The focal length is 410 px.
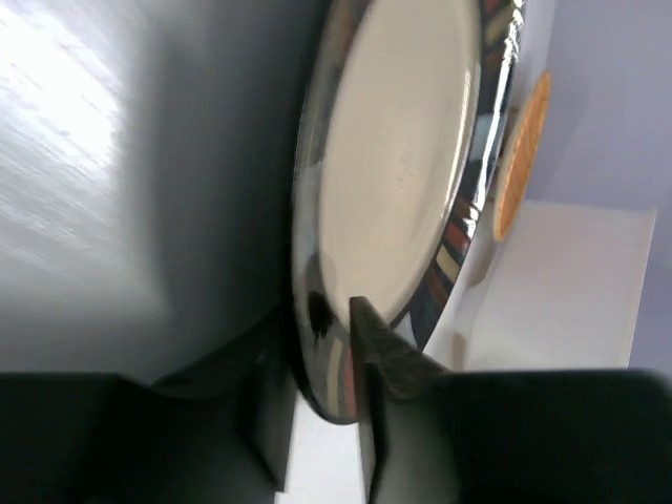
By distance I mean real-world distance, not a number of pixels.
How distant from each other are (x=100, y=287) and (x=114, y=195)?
0.061ft

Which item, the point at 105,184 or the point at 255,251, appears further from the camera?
the point at 255,251

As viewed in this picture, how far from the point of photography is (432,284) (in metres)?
0.229

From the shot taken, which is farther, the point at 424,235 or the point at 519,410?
the point at 424,235

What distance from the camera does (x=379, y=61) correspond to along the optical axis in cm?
14.1

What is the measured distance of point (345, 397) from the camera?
6.48 inches

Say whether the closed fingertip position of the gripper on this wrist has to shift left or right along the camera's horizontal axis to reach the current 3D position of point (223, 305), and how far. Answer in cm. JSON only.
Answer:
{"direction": "left", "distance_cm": 2.6}

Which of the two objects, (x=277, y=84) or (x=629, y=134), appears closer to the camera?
(x=277, y=84)

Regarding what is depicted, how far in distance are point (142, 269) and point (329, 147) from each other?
0.219 ft

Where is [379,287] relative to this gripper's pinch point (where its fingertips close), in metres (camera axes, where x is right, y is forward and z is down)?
(0.025, 0.040, -0.003)

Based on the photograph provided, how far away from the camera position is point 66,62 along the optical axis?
65 mm

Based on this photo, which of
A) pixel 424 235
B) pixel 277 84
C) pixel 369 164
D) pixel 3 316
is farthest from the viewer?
pixel 424 235

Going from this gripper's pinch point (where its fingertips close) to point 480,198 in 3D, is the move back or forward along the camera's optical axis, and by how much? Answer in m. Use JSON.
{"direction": "forward", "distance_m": 0.091}

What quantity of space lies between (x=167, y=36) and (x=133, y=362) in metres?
0.070

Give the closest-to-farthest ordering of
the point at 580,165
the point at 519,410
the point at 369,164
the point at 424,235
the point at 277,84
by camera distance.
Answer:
the point at 519,410, the point at 277,84, the point at 369,164, the point at 424,235, the point at 580,165

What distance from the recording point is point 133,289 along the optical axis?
8.9 cm

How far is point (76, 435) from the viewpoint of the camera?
3.3 centimetres

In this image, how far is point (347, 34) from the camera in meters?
0.112

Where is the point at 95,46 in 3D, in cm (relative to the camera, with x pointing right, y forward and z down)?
(-4.1, 6.8, -3.5)

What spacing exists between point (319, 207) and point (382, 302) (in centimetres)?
8.0

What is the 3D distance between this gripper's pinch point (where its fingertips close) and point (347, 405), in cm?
4.7

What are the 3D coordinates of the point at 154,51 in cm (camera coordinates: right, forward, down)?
(-3.5, 7.7, -3.9)

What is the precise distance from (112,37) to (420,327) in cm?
19.0

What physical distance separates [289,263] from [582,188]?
0.770m

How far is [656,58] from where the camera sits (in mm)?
485

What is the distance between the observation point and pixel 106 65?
7.0 centimetres

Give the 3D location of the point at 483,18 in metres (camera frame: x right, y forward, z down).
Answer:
(0.067, 0.189, -0.112)
